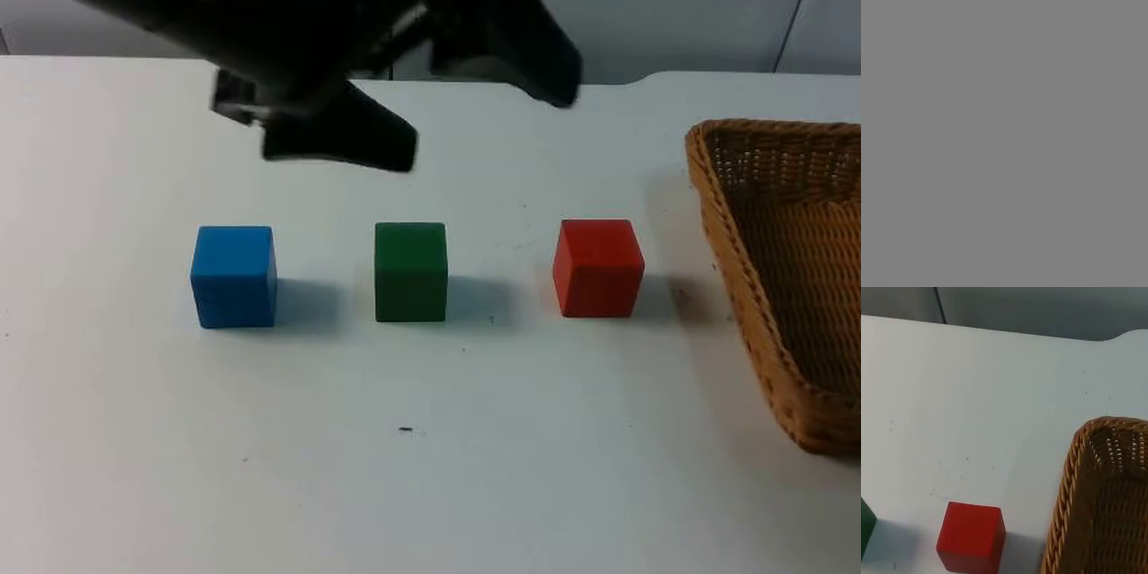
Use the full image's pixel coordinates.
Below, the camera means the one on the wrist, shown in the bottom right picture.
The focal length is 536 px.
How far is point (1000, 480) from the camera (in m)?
0.567
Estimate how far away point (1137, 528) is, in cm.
52.7
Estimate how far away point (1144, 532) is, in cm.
52.4
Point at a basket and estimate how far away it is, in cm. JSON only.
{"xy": [1059, 545], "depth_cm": 45.7}
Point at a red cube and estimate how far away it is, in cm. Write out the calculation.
Location: (970, 538)
Opposite edges: (966, 573), (976, 505)
Apparent size = sqrt((976 - 966)^2 + (573 - 505)^2) = 69 px
Real size ≈ 6.6 cm
Distance from the camera = focal length * real size / apparent size = 536 * 6.6 / 69 = 51.3 cm
